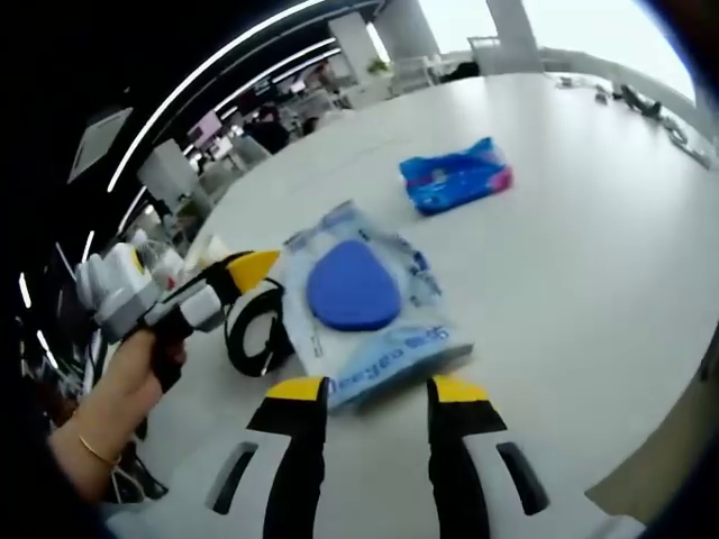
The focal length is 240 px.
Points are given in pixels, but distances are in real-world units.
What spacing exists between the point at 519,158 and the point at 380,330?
0.30 meters

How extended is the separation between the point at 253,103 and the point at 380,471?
3.56 metres

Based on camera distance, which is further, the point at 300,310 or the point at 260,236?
the point at 260,236

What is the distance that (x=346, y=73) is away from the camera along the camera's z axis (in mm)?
3915

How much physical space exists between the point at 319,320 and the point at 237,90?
610.2 centimetres

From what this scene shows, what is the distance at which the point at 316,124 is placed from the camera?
2.03 metres

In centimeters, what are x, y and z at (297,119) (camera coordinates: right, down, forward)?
(-92.5, -191.4, 238.4)

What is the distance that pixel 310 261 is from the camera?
24.8cm

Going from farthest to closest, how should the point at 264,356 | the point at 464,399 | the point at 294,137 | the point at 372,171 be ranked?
the point at 294,137 → the point at 372,171 → the point at 264,356 → the point at 464,399

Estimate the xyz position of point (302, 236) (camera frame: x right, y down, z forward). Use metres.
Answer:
(-0.081, -0.045, 0.270)

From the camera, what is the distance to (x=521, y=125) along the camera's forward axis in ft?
1.04

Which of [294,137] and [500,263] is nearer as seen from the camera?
[500,263]

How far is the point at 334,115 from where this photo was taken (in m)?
1.99

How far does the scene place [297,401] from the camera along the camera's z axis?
3.19 inches

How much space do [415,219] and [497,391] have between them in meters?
0.19

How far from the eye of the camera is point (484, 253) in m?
0.19

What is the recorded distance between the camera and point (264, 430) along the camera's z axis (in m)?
0.06

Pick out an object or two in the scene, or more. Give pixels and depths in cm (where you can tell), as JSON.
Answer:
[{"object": "coiled black cable", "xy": [256, 329]}, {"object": "small blue crumpled packet", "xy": [455, 176], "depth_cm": 25.3}, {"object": "clear plastic pouch", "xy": [366, 303]}]
